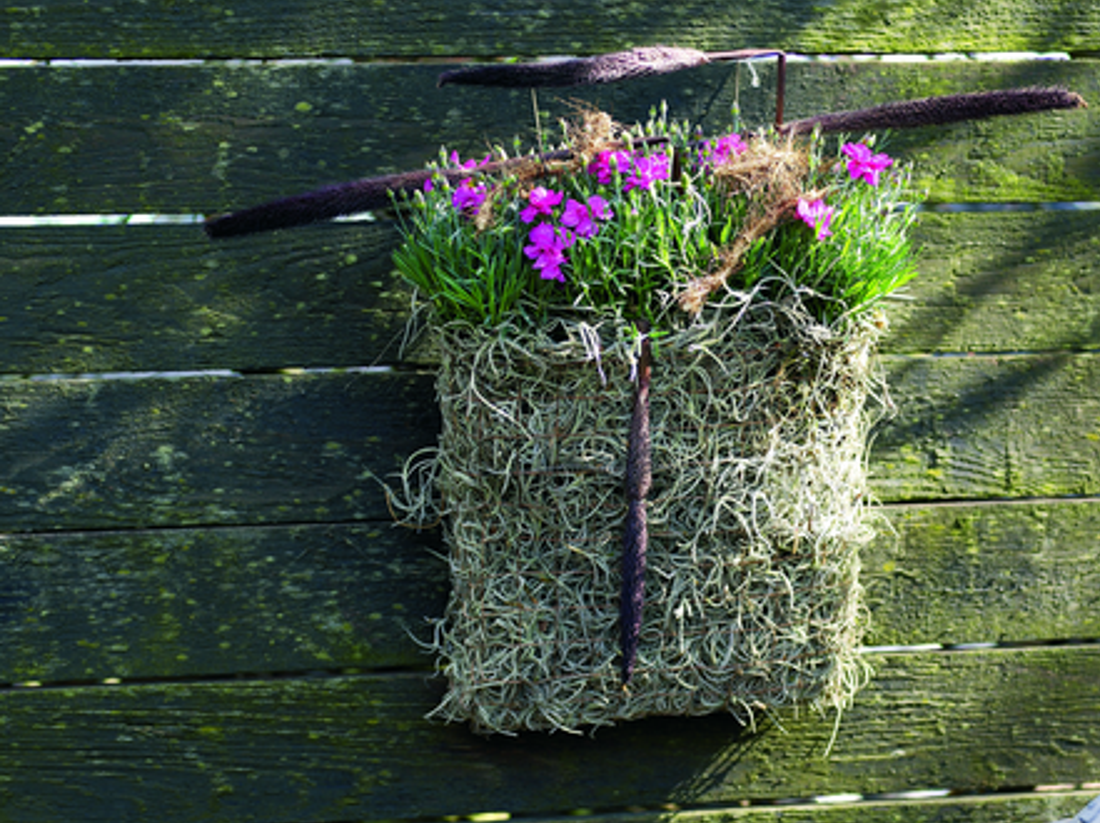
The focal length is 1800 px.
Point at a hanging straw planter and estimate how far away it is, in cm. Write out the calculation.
Location: (647, 400)
Edge pixels: (609, 721), (692, 56)
Apparent span = √((692 - 609)² + (721 - 56)²) = 670 px
True span ≈ 43.0 cm
Distance from the camera = focal length × true span / apparent span = 1800 × 43.0 / 670 = 115.5 cm
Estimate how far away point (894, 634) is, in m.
1.287
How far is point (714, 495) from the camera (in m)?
1.154
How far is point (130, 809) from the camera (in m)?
1.220
